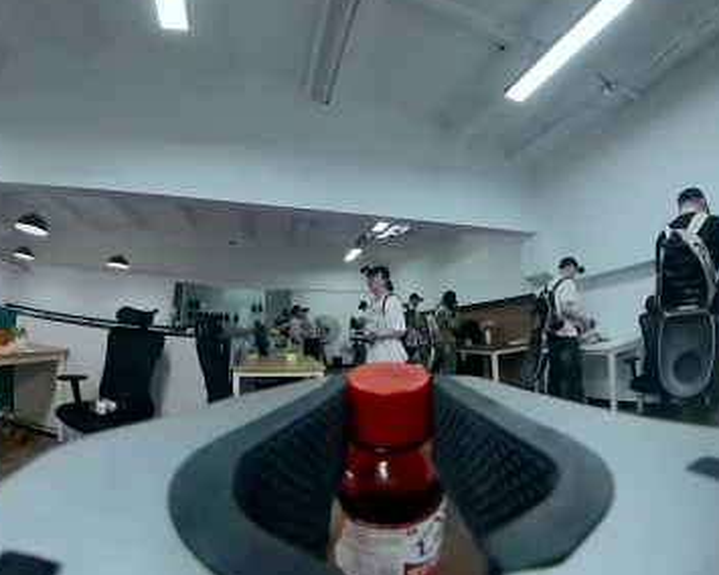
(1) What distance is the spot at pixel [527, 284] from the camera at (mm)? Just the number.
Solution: 3831
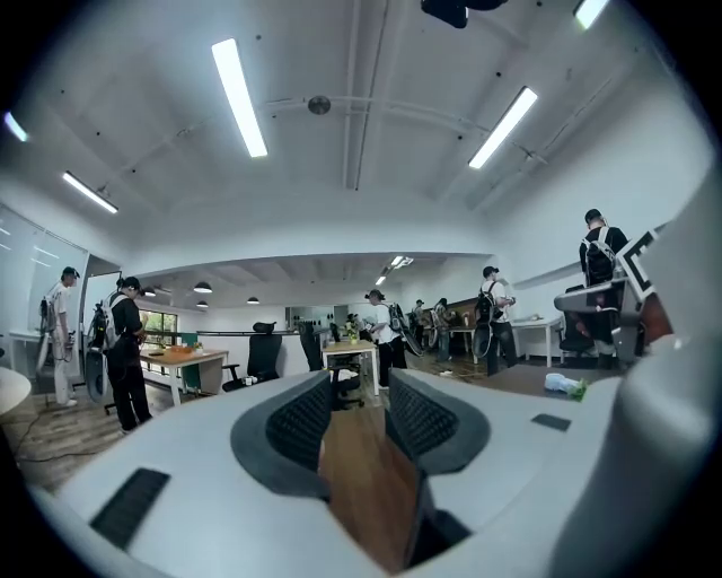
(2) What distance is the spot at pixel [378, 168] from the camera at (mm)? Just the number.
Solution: 2463
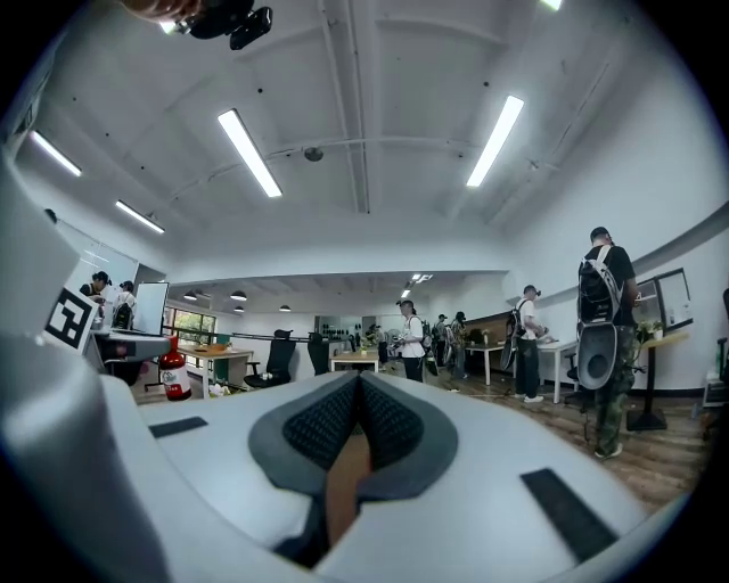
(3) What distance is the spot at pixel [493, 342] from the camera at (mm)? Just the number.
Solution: 3467
